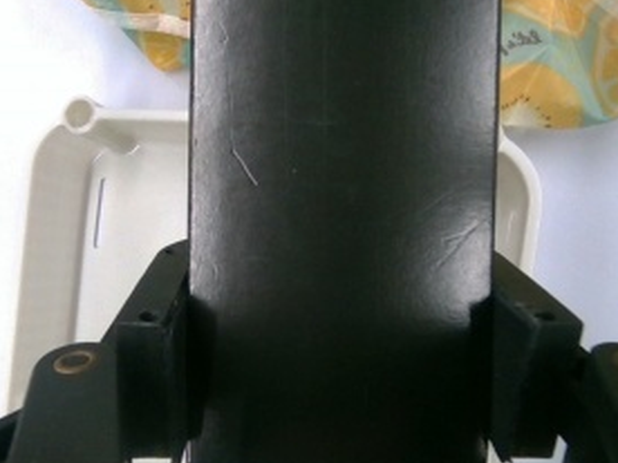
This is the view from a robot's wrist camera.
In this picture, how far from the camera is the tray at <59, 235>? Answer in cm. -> Estimated at 22.0 cm.
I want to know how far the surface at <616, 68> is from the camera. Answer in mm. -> I'd estimate 176 mm.
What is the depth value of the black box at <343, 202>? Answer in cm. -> It's about 8.2 cm away.
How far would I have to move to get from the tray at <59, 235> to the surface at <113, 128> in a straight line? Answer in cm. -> Roughly 5.9 cm in a straight line.
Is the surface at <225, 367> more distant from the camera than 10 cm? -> no
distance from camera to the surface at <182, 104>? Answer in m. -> Approximately 0.232 m.
